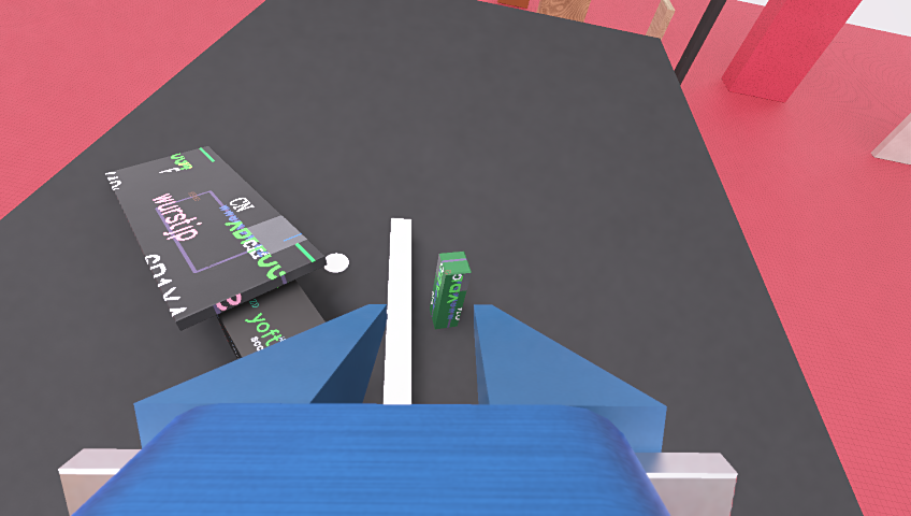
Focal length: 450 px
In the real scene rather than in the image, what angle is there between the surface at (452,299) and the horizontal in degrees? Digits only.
90

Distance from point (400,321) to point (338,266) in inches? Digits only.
3.0

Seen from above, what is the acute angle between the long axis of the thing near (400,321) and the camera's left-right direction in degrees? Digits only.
86

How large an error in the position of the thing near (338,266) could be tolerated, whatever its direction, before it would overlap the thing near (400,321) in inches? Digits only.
1.1

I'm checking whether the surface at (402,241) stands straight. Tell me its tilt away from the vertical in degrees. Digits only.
90

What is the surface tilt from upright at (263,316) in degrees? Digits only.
90

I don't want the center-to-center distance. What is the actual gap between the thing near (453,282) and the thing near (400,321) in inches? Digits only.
0.6

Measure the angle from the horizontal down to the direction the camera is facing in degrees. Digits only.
48

